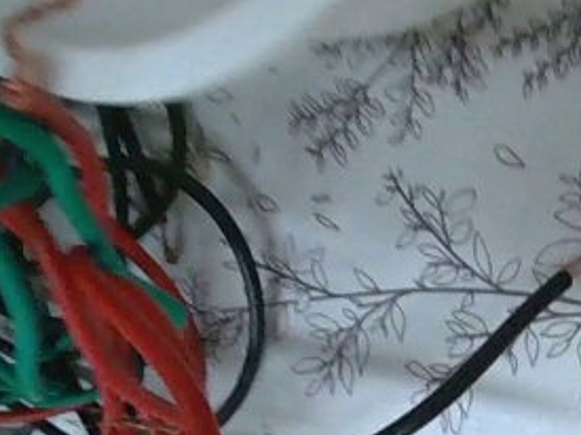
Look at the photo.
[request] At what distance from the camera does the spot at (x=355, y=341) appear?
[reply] Along the camera's viewing axis, the spot at (x=355, y=341) is 6.1in out.
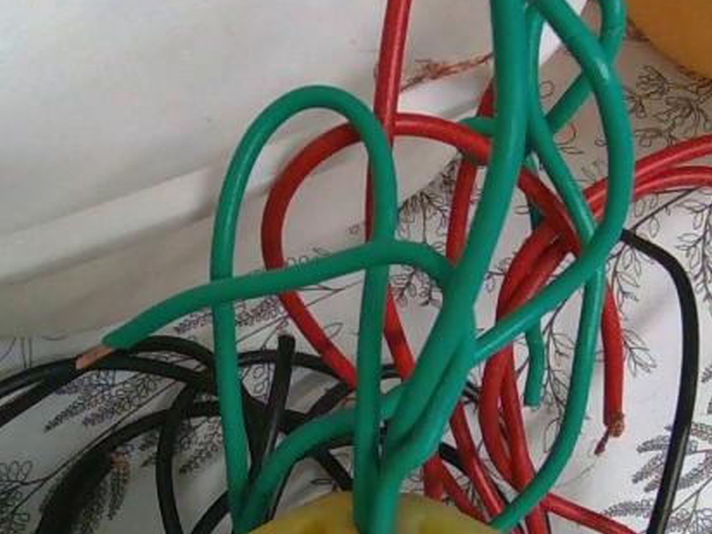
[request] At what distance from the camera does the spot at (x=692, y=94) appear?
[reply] Along the camera's viewing axis, the spot at (x=692, y=94) is 7.7in out.
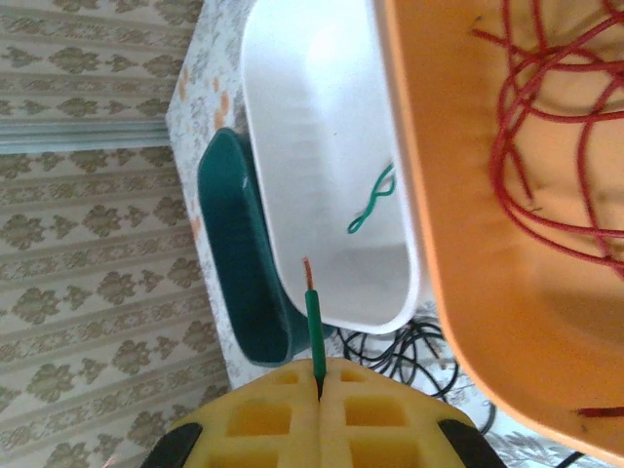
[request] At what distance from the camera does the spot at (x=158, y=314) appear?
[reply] Along the camera's viewing axis, the spot at (x=158, y=314) is 31.0in out.
